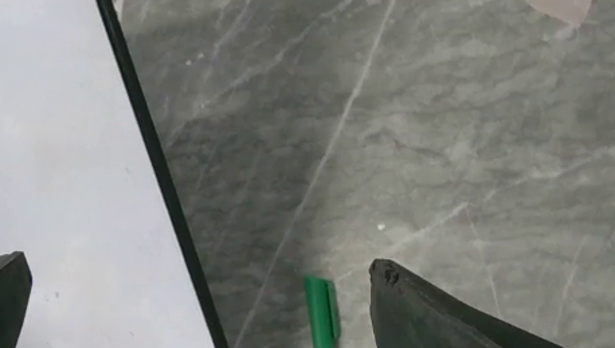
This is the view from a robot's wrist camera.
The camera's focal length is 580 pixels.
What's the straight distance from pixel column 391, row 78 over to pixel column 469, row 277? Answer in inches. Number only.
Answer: 4.7
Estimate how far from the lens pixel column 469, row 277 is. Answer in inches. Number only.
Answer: 12.4
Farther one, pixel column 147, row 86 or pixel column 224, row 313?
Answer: pixel column 147, row 86
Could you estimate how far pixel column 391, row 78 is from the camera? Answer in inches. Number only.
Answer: 13.8
